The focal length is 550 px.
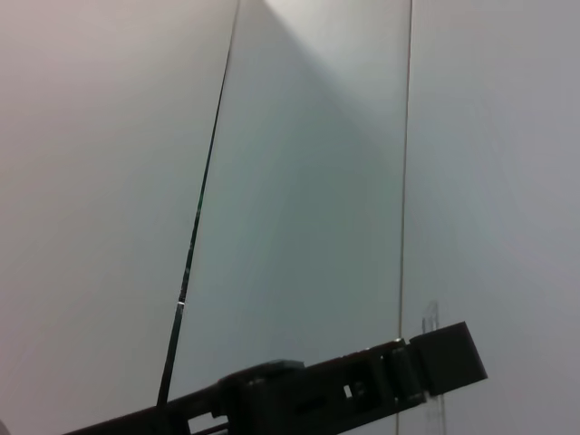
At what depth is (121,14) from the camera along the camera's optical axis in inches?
34.32

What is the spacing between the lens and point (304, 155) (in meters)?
0.749

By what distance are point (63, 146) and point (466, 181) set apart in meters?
0.541

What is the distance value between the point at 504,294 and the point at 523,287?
17 mm

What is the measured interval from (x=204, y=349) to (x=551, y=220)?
489 millimetres

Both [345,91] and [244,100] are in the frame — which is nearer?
[345,91]

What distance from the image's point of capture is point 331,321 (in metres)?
0.616

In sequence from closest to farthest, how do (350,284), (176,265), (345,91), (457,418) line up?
(457,418), (350,284), (345,91), (176,265)

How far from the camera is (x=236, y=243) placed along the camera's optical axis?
31.36 inches

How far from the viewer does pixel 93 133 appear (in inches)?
31.57

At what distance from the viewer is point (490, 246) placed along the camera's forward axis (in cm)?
51.0

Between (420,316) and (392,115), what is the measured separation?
0.249 m

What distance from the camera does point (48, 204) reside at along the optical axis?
2.415 ft

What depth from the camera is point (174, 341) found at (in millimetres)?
825

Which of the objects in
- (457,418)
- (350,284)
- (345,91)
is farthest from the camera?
(345,91)

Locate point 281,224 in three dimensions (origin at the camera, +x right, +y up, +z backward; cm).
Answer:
(-2.0, -0.7, -73.8)

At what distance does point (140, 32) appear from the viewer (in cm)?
89.1

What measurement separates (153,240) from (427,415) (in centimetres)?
49.8

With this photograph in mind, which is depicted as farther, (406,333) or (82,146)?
(82,146)

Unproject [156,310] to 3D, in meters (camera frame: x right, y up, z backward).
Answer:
(-0.208, -0.135, -0.819)

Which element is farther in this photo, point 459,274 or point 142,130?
point 142,130

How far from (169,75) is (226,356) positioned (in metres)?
0.473

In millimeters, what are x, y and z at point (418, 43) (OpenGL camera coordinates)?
(147, 213, -666)
